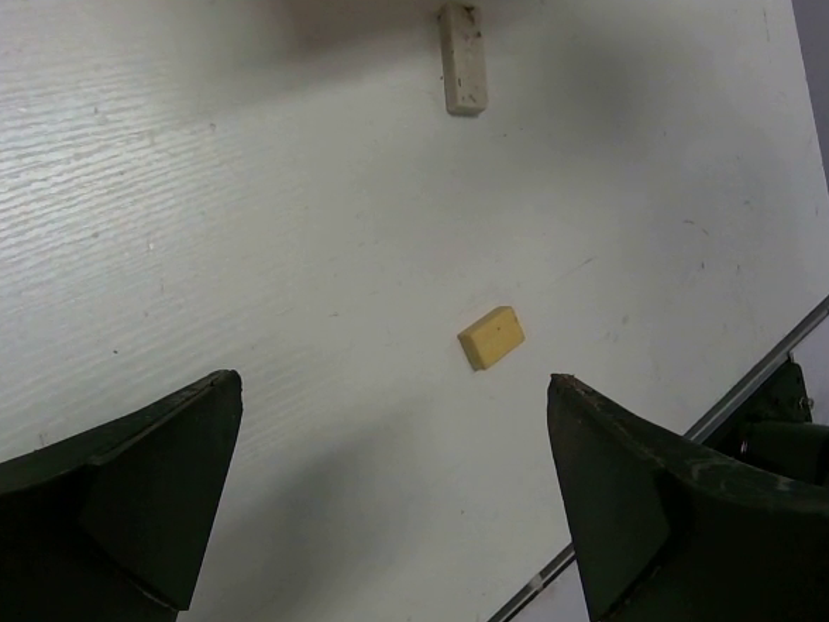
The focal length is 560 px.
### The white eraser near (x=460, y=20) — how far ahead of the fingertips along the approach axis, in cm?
21.9 cm

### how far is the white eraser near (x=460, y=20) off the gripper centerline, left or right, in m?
right 0.029 m

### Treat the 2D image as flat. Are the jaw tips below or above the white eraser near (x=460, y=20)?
below

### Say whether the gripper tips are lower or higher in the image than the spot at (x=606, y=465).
higher

